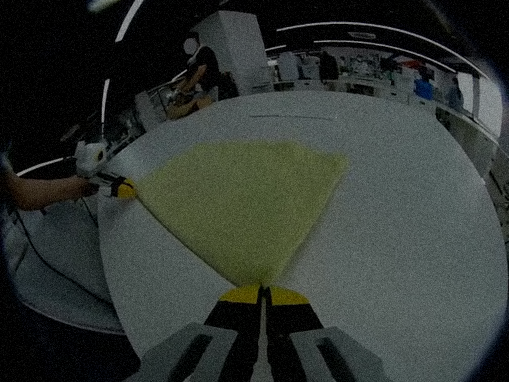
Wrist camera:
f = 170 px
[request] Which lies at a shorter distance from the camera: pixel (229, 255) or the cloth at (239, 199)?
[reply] pixel (229, 255)
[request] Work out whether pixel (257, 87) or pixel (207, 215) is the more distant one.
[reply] pixel (257, 87)
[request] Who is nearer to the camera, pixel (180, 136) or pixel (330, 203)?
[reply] pixel (330, 203)
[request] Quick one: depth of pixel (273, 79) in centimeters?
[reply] 203.8 centimetres
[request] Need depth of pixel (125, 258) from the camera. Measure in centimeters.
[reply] 17.6 centimetres
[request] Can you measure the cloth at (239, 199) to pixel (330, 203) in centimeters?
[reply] 10.4 centimetres
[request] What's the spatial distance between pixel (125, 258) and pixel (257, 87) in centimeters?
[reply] 300.7 centimetres
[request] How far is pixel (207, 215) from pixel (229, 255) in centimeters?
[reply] 6.5 centimetres
